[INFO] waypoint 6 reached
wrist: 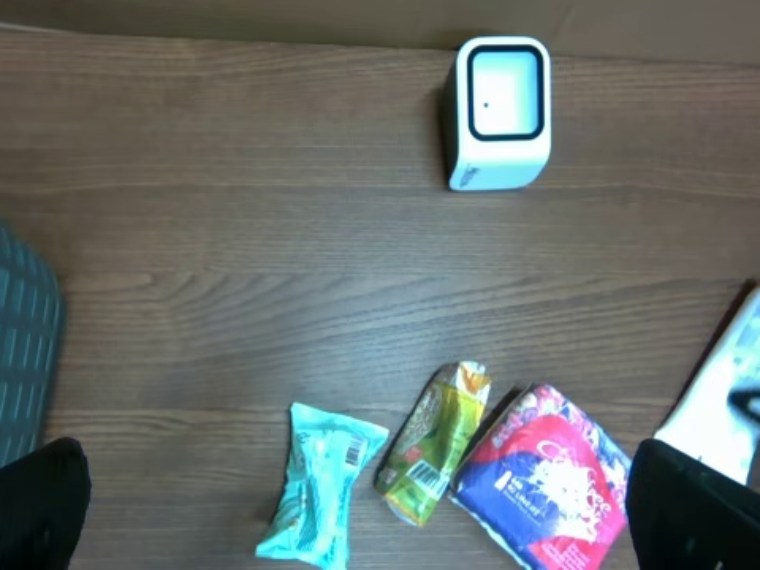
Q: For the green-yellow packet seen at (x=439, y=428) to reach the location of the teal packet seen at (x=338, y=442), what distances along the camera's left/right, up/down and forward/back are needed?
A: 84 millimetres to the left, 14 millimetres down and 8 millimetres forward
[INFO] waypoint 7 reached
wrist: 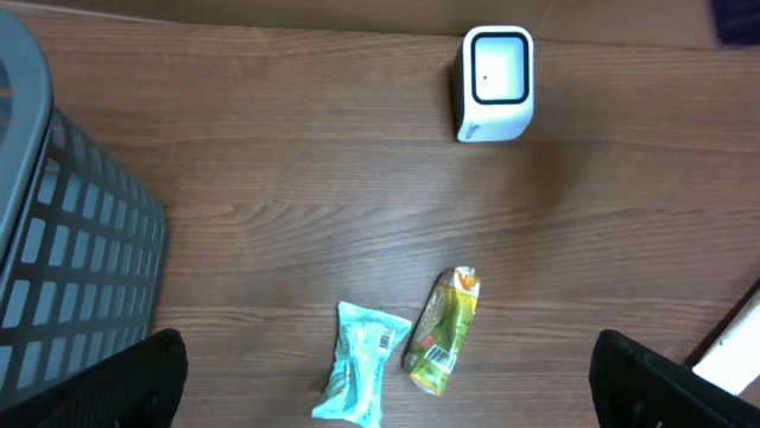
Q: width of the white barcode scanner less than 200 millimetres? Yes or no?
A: yes
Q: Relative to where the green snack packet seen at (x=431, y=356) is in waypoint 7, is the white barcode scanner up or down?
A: up
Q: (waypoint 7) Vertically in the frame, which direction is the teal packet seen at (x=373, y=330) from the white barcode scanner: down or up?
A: down
